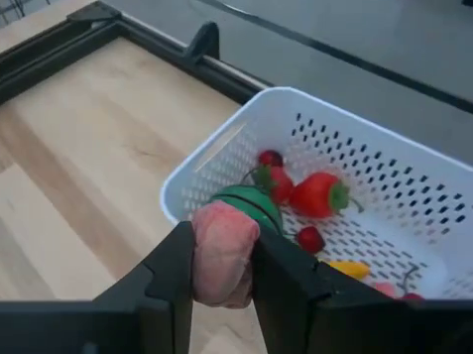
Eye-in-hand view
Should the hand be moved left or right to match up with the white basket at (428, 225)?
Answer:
For the white basket at (428, 225), it's right.
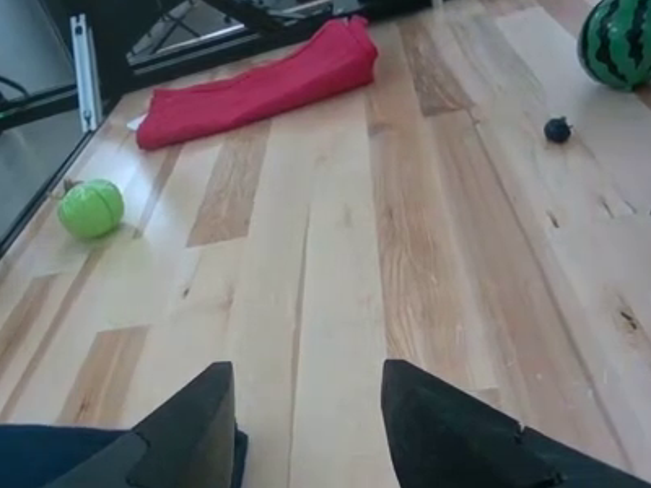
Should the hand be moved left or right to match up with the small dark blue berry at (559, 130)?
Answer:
For the small dark blue berry at (559, 130), it's right.
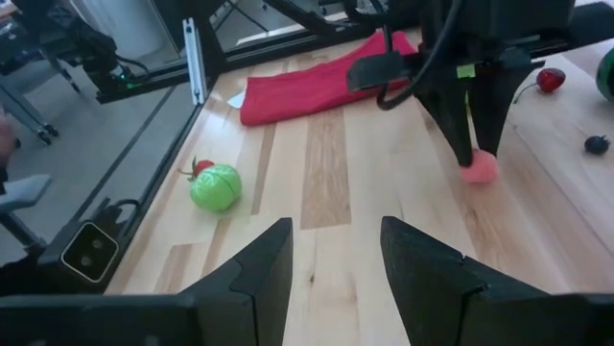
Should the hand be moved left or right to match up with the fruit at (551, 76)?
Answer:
For the fruit at (551, 76), it's right.
